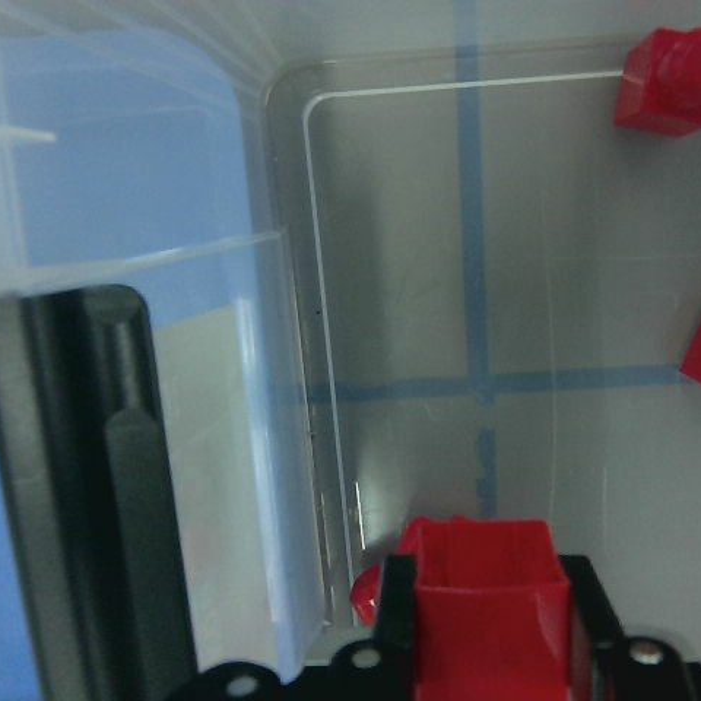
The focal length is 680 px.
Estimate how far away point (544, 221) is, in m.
0.302
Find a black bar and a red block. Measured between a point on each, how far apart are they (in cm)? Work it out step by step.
Black bar: at (63, 484), depth ≈ 14.6 cm
Red block: at (487, 602), depth ≈ 13.0 cm
Offset across the image ≈ 9.2 cm
Depth offset = 14.6 − 13.0 = 1.6 cm
Distance = √(offset across the image² + depth offset²) = √(9.2² + 1.6²) = 9.3 cm
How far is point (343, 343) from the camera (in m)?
0.311
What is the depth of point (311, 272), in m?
0.305
